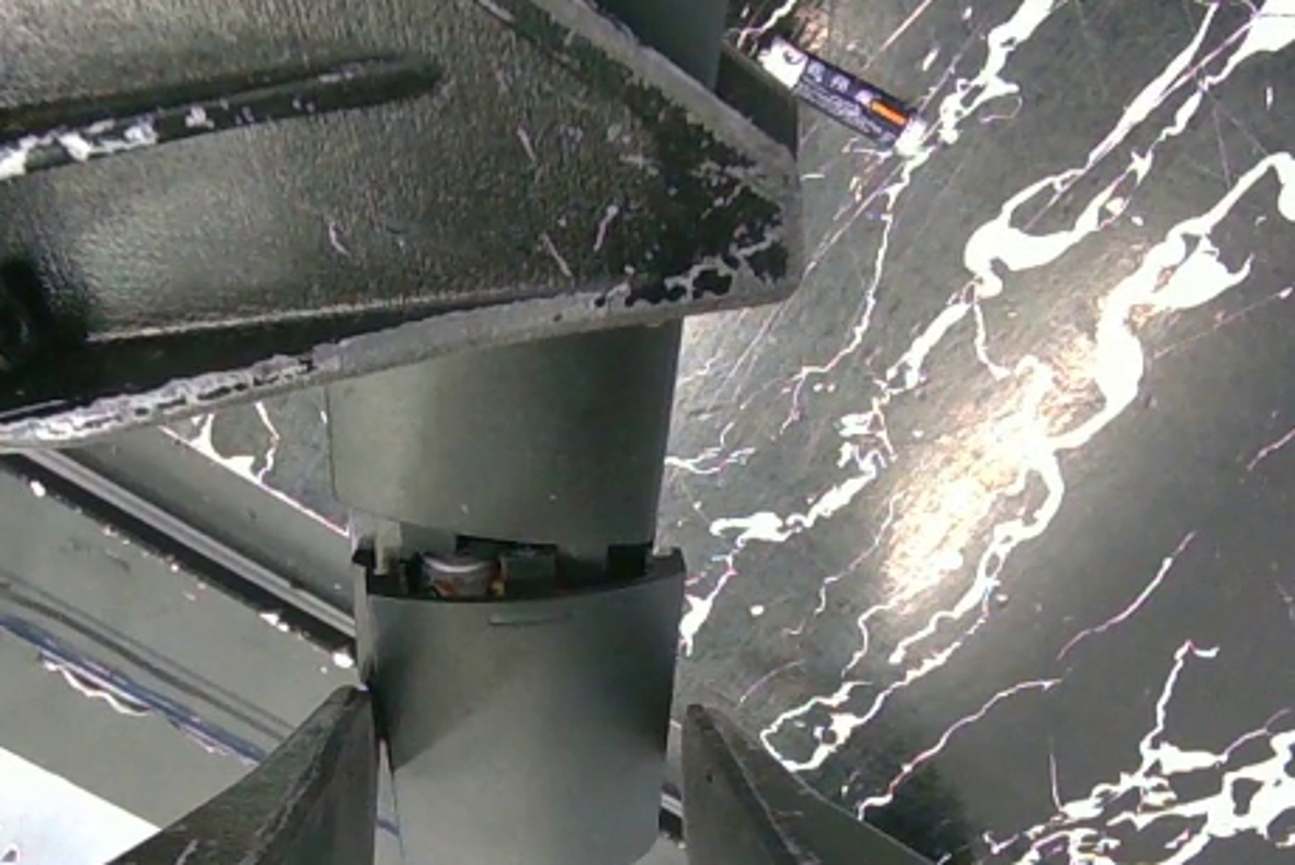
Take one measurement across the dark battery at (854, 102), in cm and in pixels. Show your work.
Actual span ≈ 4.6 cm
Endpoints: (757, 53), (923, 138)
Span in the image = √((923 - 757)² + (138 - 53)²) = 186 px
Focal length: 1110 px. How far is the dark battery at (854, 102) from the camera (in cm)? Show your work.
Distance = focal length · actual span / span in the image = 1110 · 4.6 / 186 = 27.5 cm
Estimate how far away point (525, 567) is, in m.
0.13
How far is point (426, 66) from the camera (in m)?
0.09
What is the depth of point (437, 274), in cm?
9.9
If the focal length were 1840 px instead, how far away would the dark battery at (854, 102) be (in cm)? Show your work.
Distance = focal length · actual span / span in the image = 1840 · 4.6 / 186 = 45.5 cm
